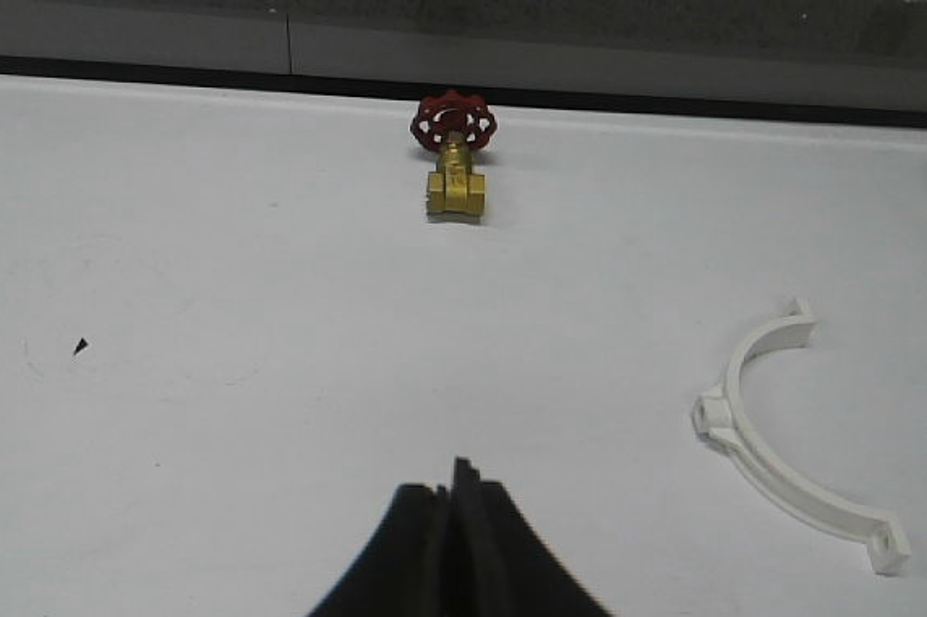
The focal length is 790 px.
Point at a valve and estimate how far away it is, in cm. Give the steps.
Location: (454, 125)
Edges: (440, 213), (458, 94)
Size in the image = √((458 − 440)² + (213 − 94)²) = 120 px
Real size ≈ 7.4 cm
Distance = focal length × real size / size in the image = 790 × 7.4 / 120 = 48.7 cm
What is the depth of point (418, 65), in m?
0.544
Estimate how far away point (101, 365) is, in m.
0.385
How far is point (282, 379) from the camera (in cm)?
38.9
